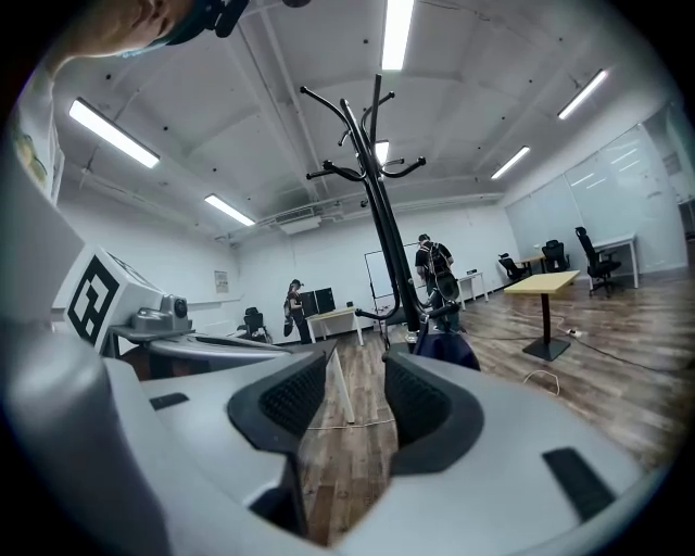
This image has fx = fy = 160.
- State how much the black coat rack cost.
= The photo can't show what the coat rack cost.
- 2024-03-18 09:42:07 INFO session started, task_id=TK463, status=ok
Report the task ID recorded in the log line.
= The task ID is TK463.
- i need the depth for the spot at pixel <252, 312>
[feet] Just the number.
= 12.9
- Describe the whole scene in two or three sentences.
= A wide fisheye view shows a large room with white walls, a wood-look floor and long ceiling lights, with a grey gripper with black pads in the foreground. A black coat rack stands just beyond the jaws, and two people in dark clothes and caps are further back. Tables, black office chairs and a glossy white panelled wall fill the rest of the room.
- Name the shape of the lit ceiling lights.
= Long, thin rectangles
